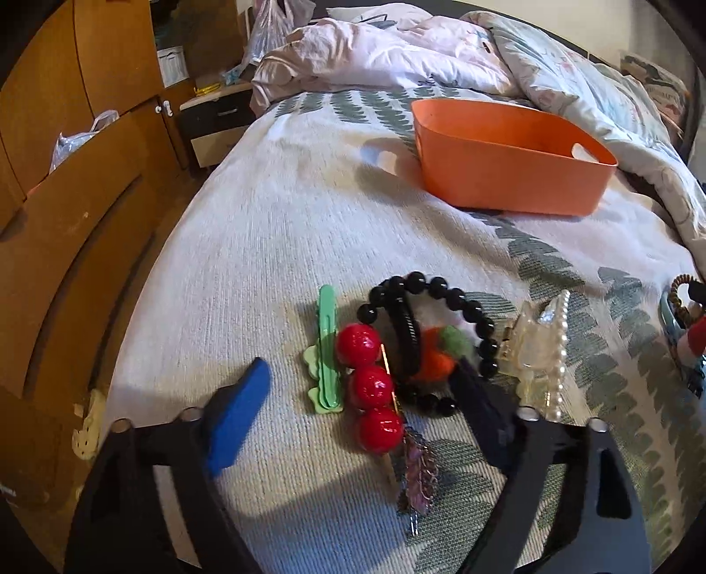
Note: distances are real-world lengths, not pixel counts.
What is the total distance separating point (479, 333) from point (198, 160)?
56.94 inches

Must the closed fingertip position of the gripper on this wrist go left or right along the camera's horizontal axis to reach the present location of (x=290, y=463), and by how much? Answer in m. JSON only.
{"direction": "left", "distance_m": 0.027}

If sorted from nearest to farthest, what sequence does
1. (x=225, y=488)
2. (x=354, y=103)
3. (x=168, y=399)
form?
(x=225, y=488), (x=168, y=399), (x=354, y=103)

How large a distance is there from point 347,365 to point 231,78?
142.7 cm

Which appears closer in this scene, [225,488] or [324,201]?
[225,488]

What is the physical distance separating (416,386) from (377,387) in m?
0.027

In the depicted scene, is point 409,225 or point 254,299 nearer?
point 254,299

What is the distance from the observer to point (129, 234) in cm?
63.6

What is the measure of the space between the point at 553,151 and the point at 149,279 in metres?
0.457

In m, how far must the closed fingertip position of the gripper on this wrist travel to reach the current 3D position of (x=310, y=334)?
0.025

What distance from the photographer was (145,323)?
0.157m

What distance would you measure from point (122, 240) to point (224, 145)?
0.694m

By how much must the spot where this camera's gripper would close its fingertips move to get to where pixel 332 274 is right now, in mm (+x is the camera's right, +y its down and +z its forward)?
(-13, -42, 26)

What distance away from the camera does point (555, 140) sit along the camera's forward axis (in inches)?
8.80

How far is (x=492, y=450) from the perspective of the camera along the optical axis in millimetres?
64

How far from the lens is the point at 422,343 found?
0.354ft

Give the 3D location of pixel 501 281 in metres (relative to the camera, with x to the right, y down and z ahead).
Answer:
(0.096, -0.004, 0.160)

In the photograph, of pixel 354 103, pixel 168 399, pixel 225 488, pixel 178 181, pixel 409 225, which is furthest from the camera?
pixel 178 181

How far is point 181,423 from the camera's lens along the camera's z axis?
62 millimetres

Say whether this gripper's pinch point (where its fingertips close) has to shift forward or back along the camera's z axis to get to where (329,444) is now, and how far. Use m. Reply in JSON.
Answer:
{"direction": "back", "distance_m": 0.030}

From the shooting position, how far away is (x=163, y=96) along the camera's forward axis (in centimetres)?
76.8

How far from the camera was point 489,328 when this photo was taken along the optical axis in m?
0.106

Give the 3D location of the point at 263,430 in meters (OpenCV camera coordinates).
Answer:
(-0.040, 0.062, 0.103)

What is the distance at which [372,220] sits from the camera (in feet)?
0.626

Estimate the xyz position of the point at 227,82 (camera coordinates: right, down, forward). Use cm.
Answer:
(-60.5, -98.1, 92.2)

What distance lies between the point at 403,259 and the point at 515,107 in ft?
0.826

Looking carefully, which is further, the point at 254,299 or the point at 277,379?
the point at 254,299
